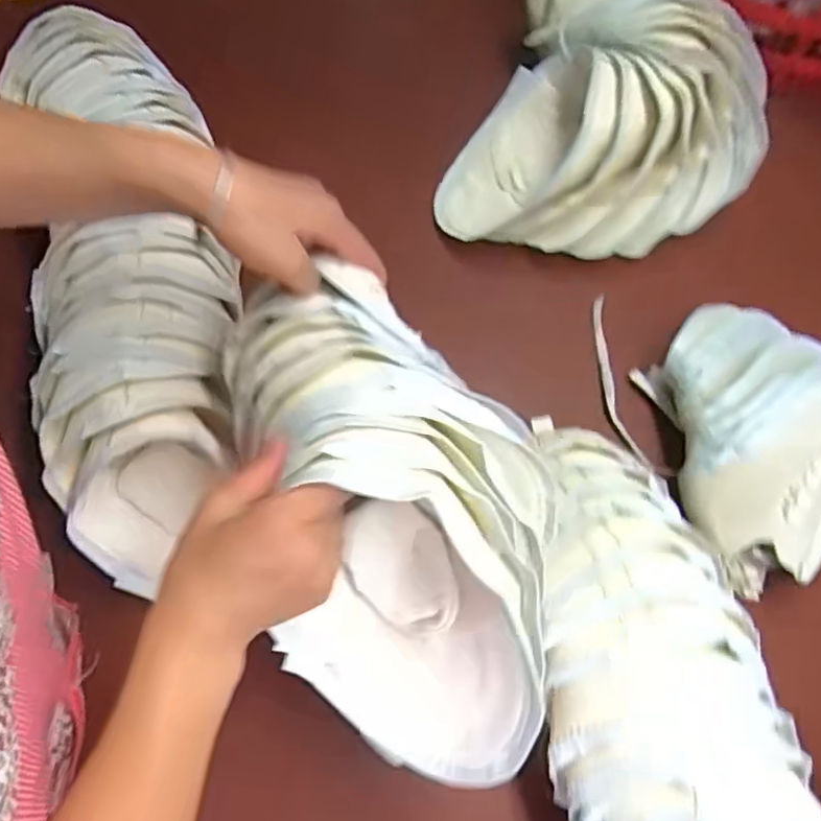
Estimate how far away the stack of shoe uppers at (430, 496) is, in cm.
41.5
